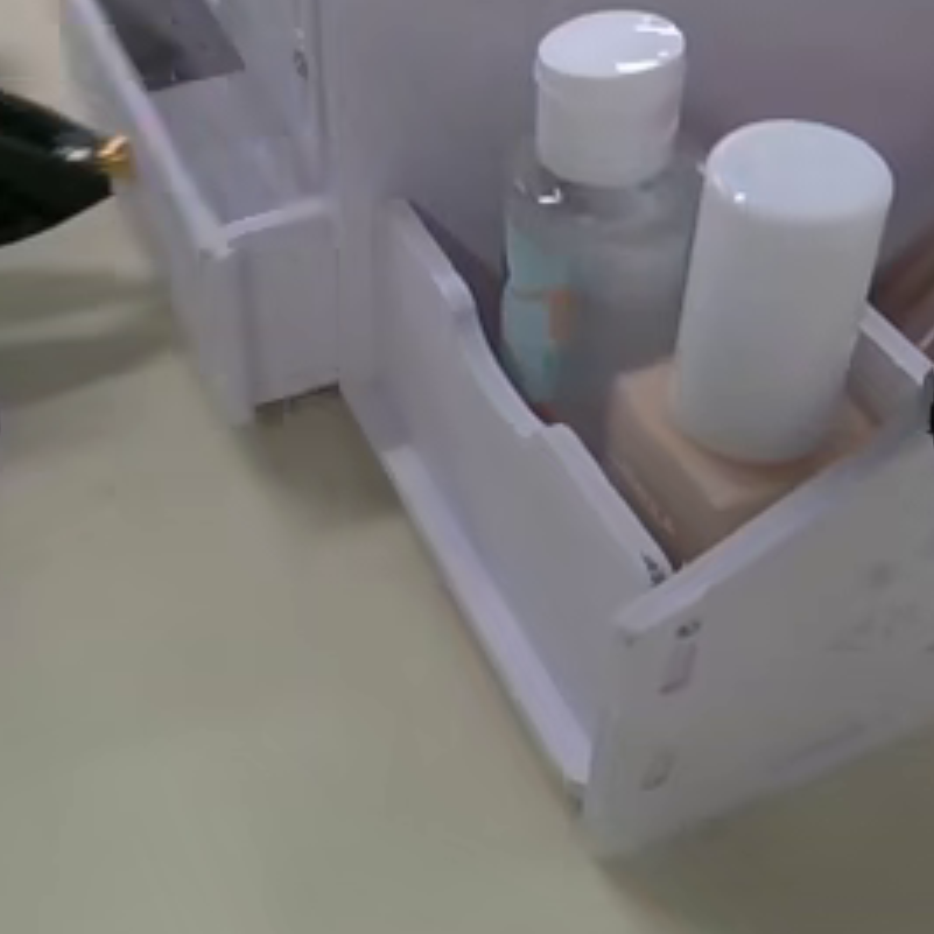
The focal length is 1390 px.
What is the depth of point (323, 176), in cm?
26.8
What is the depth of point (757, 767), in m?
0.231
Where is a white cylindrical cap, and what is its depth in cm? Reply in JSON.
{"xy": [795, 208], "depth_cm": 17.3}
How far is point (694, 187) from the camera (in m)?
0.216
